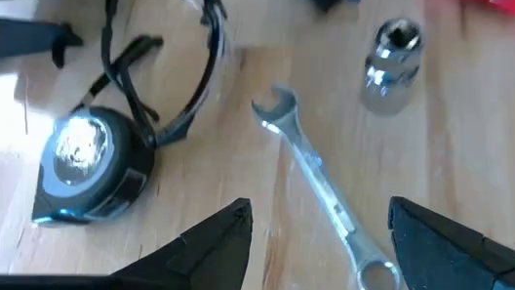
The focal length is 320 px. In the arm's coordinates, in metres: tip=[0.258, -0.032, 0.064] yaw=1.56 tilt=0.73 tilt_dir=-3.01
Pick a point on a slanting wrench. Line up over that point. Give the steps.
Slanting wrench: at (321, 192)
Where the gripper would land: (331, 237)
Gap right in the image ~ -0.004 m
Gap up in the image ~ 0.025 m
Image right, in the arm's axes = (cos(yaw), sin(yaw)) = (cos(1.56), sin(1.56)) = (0.011, 1.000)
Image up, in the arm's axes = (-sin(yaw), cos(yaw)) = (-1.000, 0.011)
Move = gap right * image right + gap up * image up = -0.004 * (0.011, 1.000) + 0.025 * (-1.000, 0.011) = (-0.025, -0.004) m
Goal = tip + move = (0.258, -0.032) + (-0.025, -0.004) = (0.233, -0.036) m
Distance to move = sqrt((-0.025)**2 + (-0.004)**2) = 0.025 m
Lined up before moving (within 0.02 m)? 0.025 >= 0.02, so no
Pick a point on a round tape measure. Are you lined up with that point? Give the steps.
Round tape measure: at (85, 167)
Where the gripper would land: (331, 237)
Gap right in the image ~ -0.129 m
Gap up in the image ~ 0.035 m
Image right, in the arm's axes = (cos(yaw), sin(yaw)) = (cos(1.56), sin(1.56)) = (0.011, 1.000)
Image up, in the arm's axes = (-sin(yaw), cos(yaw)) = (-1.000, 0.011)
Move = gap right * image right + gap up * image up = -0.129 * (0.011, 1.000) + 0.035 * (-1.000, 0.011) = (-0.036, -0.129) m
Goal = tip + move = (0.258, -0.032) + (-0.036, -0.129) = (0.222, -0.161) m
Distance to move = sqrt((-0.036)**2 + (-0.129)**2) = 0.134 m
Lined up (within 0.02 m)? 0.134 >= 0.02, so no
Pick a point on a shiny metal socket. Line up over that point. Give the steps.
Shiny metal socket: at (391, 64)
Where the gripper would land: (331, 237)
Gap right in the image ~ 0.032 m
Gap up in the image ~ 0.072 m
Image right, in the arm's axes = (cos(yaw), sin(yaw)) = (cos(1.56), sin(1.56)) = (0.011, 1.000)
Image up, in the arm's axes = (-sin(yaw), cos(yaw)) = (-1.000, 0.011)
Move = gap right * image right + gap up * image up = 0.032 * (0.011, 1.000) + 0.072 * (-1.000, 0.011) = (-0.072, 0.033) m
Goal = tip + move = (0.258, -0.032) + (-0.072, 0.033) = (0.186, 0.001) m
Distance to move = sqrt((-0.072)**2 + 0.033**2) = 0.079 m
Lined up before moving (within 0.02 m)? 0.079 >= 0.02, so no
